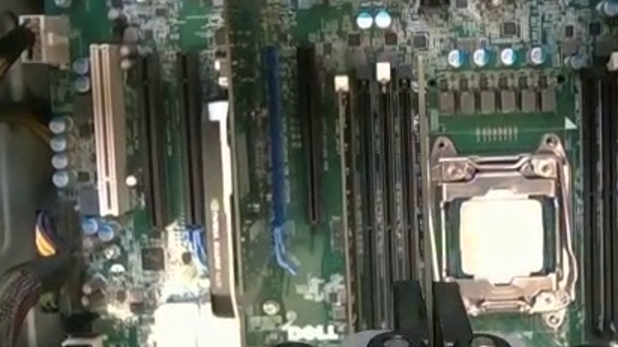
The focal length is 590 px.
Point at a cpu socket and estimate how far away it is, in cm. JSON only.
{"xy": [500, 208], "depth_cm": 30.2}
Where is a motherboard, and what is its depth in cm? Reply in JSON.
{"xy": [287, 140], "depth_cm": 30.7}
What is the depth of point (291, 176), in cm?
30.8
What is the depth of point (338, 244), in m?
0.310
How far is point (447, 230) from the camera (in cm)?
30.3
